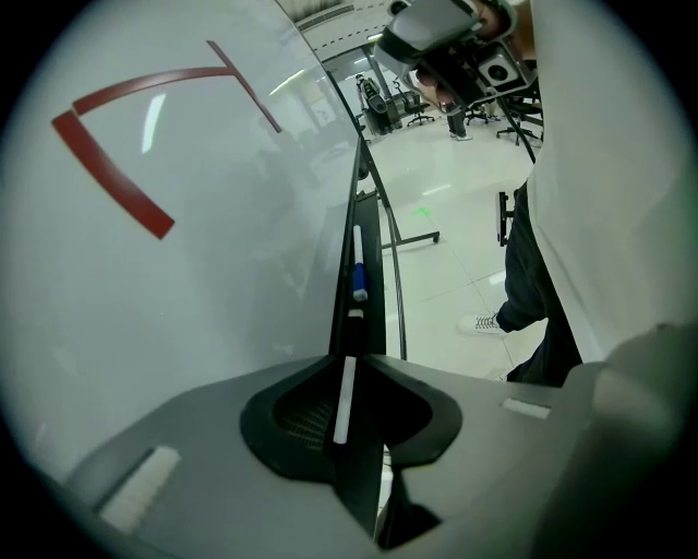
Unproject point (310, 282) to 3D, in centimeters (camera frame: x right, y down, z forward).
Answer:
(-3.3, 0.5, 13.0)

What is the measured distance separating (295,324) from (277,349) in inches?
0.85

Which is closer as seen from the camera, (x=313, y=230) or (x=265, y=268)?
(x=265, y=268)

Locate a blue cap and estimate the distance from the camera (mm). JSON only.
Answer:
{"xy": [358, 272], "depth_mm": 173}

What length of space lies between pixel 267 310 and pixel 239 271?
2.7 cm

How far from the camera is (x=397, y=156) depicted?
2250mm

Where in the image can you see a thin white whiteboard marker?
[344,399]

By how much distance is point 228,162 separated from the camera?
7.3 centimetres

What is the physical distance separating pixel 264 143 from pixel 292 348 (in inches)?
6.19

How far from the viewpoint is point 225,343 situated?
0.061m

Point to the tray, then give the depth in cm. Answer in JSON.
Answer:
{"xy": [369, 240], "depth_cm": 20.3}

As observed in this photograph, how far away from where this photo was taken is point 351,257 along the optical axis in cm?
19.7

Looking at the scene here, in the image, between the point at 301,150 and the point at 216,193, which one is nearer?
the point at 216,193

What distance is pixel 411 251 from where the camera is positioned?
1.201 metres

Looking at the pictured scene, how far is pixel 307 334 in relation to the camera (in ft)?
0.372

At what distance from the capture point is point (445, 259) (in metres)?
1.047

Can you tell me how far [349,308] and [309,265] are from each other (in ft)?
0.193

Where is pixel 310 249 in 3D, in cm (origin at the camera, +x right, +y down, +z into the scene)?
(-3.5, -2.3, 13.8)

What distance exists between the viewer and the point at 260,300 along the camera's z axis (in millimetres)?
85

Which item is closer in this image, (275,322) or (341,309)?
(275,322)
